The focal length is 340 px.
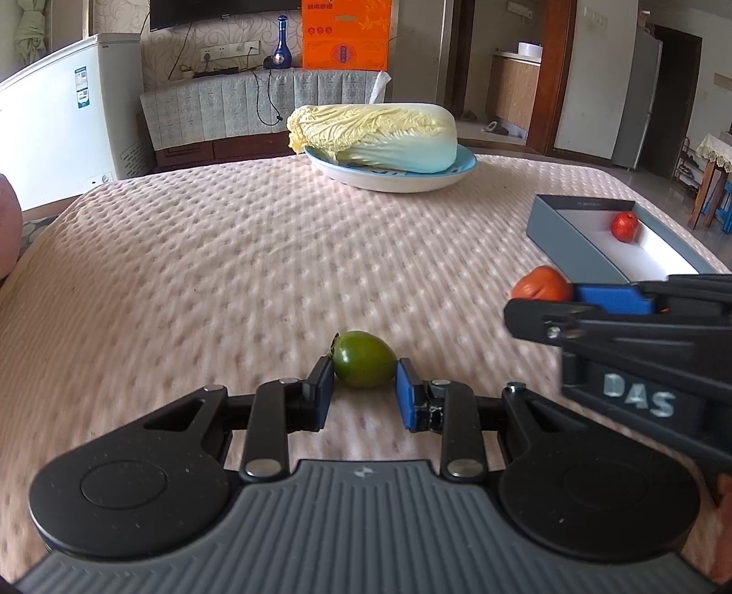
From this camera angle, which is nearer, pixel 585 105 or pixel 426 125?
pixel 426 125

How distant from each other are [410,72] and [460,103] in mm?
1548

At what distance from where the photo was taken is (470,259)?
26.2 cm

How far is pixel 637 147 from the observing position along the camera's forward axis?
7.796 ft

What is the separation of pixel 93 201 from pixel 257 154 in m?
1.341

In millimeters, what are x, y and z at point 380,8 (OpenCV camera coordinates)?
(69, -1244, 1151)

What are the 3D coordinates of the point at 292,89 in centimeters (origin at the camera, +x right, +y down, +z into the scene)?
(-33.5, -91.3, 137.3)

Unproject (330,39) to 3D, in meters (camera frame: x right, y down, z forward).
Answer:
(-0.158, -1.132, 1.261)

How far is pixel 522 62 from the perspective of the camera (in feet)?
7.777

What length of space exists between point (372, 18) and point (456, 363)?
5.267ft

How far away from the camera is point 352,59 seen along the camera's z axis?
1341 mm

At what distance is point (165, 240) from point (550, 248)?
0.338 m

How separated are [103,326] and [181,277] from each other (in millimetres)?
71

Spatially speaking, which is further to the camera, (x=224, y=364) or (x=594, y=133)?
(x=594, y=133)

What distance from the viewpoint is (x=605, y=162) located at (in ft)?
7.974

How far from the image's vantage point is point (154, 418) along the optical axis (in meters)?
0.072

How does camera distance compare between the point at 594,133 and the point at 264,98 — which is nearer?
the point at 264,98

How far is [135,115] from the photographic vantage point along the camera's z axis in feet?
4.362

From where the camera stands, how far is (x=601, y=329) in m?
0.097

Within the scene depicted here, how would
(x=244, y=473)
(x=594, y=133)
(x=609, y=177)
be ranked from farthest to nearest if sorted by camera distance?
1. (x=594, y=133)
2. (x=609, y=177)
3. (x=244, y=473)

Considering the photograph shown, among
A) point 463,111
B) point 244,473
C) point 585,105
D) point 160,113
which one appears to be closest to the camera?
point 244,473

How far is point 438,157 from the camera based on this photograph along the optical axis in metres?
0.355

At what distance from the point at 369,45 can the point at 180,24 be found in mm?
1087
